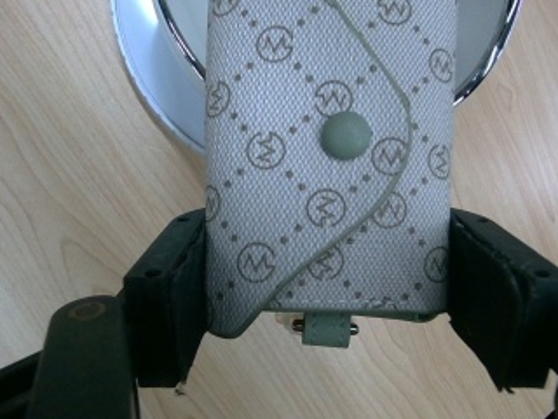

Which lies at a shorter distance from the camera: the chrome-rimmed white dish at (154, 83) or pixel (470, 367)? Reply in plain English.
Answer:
The chrome-rimmed white dish at (154, 83) is closest.
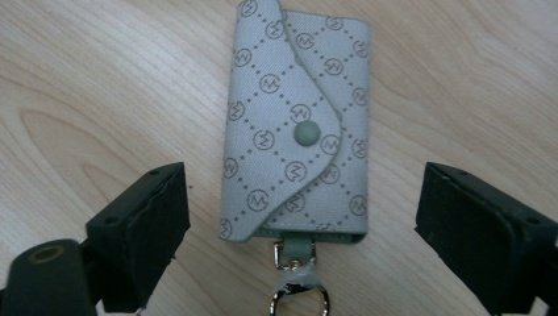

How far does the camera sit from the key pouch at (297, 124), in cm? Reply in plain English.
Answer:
Somewhere near 11.5 cm.
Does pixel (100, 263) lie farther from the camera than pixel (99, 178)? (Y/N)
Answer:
N.
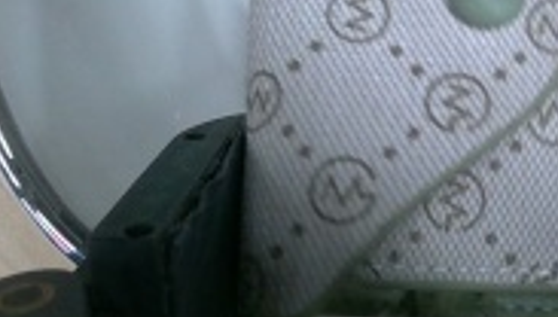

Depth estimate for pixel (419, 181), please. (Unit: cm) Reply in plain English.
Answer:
The camera is 7.7 cm from pixel (419, 181).
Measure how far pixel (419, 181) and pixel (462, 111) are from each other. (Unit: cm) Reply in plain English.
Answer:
1.0 cm or so.
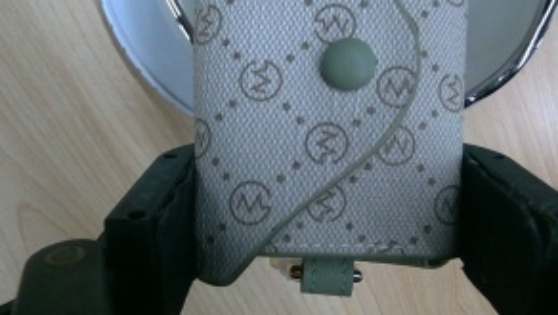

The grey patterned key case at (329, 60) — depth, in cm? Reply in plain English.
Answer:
I'd say 7.6 cm.
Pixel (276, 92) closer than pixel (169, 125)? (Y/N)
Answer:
Y.
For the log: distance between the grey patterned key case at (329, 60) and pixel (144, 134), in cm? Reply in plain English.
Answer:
Roughly 13.4 cm in a straight line.
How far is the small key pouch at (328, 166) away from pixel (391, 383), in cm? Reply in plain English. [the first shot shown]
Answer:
About 21.6 cm.
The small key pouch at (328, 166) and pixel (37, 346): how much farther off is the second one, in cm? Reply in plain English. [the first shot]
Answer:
Estimated 11.0 cm.
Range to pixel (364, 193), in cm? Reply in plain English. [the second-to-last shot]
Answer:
Approximately 7.8 cm.
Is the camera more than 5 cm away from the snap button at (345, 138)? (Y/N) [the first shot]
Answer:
Y.
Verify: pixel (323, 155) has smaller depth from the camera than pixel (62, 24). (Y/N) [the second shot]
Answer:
Y.
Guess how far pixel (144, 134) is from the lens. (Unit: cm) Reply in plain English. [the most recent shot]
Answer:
The camera is 19.0 cm from pixel (144, 134).
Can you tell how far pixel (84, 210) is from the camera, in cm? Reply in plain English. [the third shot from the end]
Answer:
12.8 cm.
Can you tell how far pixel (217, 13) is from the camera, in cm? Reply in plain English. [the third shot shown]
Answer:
Estimated at 14.1 cm.
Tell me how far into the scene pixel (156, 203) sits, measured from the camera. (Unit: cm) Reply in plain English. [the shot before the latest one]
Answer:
7.3 cm.
